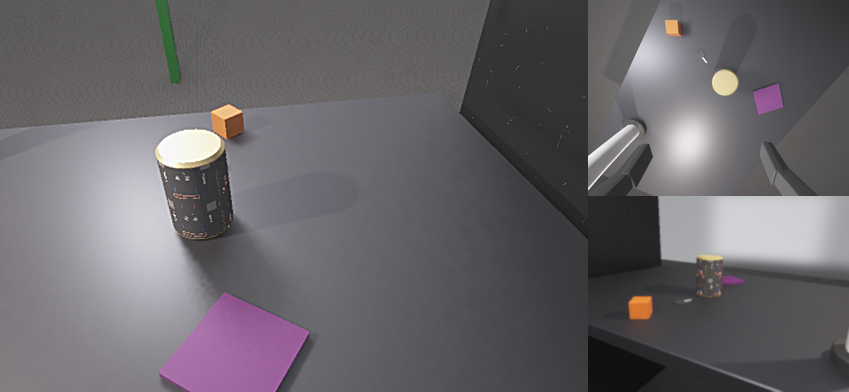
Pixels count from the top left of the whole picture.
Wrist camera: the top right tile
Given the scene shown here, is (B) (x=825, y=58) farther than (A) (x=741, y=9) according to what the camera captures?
Yes

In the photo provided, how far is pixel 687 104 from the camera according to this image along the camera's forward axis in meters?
0.470

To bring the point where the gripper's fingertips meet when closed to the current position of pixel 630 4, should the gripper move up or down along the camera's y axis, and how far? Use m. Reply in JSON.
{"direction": "up", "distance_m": 0.767}

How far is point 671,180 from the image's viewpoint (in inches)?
22.49

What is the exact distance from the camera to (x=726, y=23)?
398mm

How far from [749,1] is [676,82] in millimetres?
349

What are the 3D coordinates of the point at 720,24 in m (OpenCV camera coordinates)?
(0.007, -0.235, 0.398)

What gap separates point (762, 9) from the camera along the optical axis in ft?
1.281

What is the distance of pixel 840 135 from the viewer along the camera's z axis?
4.454 ft

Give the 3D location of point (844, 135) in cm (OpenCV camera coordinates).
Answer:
(138.2, 41.6, 136.1)

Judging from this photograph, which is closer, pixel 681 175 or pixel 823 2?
pixel 823 2

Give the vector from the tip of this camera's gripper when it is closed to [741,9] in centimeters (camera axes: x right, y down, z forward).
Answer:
(8.4, -32.7, 26.6)

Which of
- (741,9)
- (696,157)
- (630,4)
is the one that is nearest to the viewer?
(741,9)

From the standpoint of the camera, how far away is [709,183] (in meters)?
0.584

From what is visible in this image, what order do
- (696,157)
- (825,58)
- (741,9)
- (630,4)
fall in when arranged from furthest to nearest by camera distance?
(630,4), (696,157), (825,58), (741,9)

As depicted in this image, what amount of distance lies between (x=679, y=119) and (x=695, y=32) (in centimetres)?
31.4

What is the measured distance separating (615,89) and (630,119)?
0.917 meters

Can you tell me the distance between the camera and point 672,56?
1.377 feet

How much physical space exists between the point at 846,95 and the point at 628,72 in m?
1.766

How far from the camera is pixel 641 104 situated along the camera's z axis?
464mm

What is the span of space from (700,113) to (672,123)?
0.395 feet

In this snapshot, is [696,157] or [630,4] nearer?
[696,157]

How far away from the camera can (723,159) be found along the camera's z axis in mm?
548

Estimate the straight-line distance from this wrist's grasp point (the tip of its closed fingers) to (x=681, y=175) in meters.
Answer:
0.561

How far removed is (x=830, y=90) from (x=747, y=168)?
121.2cm

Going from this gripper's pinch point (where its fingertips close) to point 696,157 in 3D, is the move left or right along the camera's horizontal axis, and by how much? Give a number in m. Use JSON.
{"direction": "left", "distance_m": 0.085}

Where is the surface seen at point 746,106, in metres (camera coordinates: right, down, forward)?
(0.108, 0.033, 0.481)
